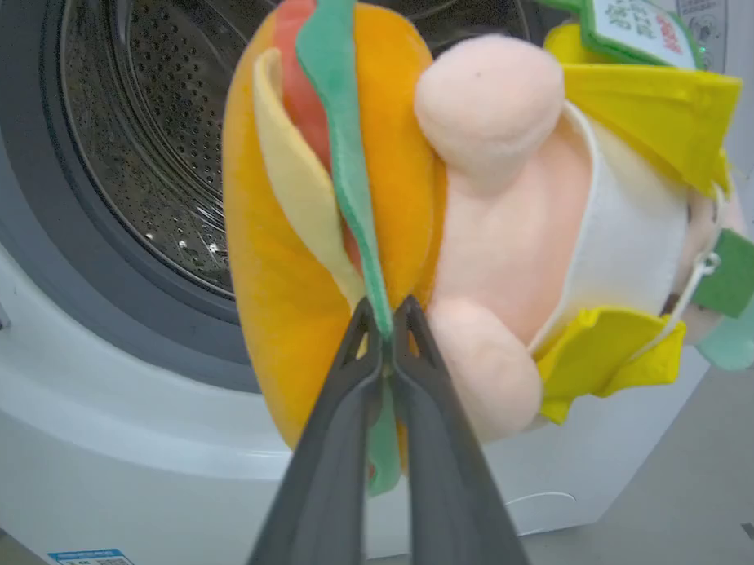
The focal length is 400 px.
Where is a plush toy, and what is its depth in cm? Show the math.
Pixel: (494, 180)
Edge pixels: (494, 35), (503, 437)
Span in pixels = sqrt((503 - 494)**2 + (437 - 35)**2) = 402 px
Physical span ~ 9.6 cm
Distance = focal length * physical span / span in pixels = 400 * 9.6 / 402 = 9.6 cm
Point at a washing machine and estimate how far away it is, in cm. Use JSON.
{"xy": [63, 365], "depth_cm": 25.3}
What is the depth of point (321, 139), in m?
0.09
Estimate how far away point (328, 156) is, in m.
0.09
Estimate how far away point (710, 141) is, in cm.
8.9
